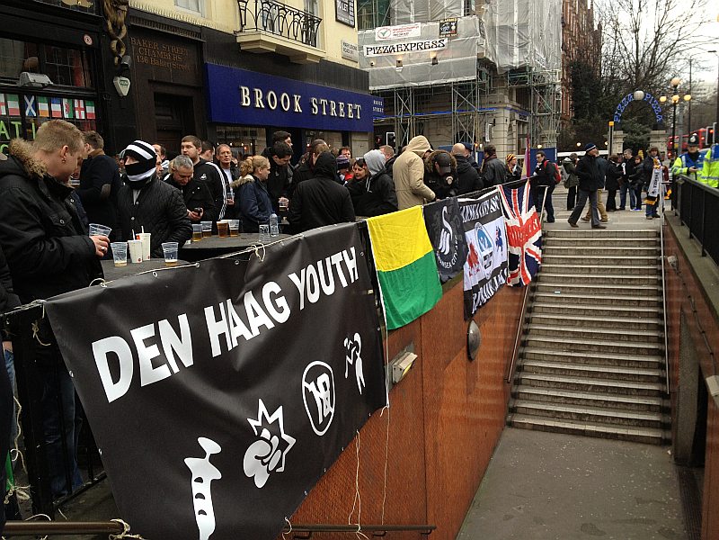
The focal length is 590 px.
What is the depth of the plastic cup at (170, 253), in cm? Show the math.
Edges: (169, 242), (169, 265)
True span ~ 16.3 cm
Apparent span = 265 - 242 = 23 px
Depth = focal length * true span / apparent span = 590 * 16.3 / 23 = 418.1 cm
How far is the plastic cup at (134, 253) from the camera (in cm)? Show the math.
Edges: (133, 240), (137, 263)
True span ~ 16.9 cm
Apparent span = sqrt((137 - 133)**2 + (263 - 240)**2) = 23 px
Depth = focal length * true span / apparent span = 590 * 16.9 / 23 = 433.5 cm
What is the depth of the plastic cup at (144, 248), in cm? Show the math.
Edges: (142, 232), (142, 260)
True span ~ 20.3 cm
Apparent span = 260 - 232 = 28 px
Depth = focal length * true span / apparent span = 590 * 20.3 / 28 = 427.8 cm
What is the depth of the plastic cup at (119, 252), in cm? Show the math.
Edges: (118, 242), (118, 266)
True span ~ 16.7 cm
Apparent span = 266 - 242 = 24 px
Depth = focal length * true span / apparent span = 590 * 16.7 / 24 = 410.5 cm
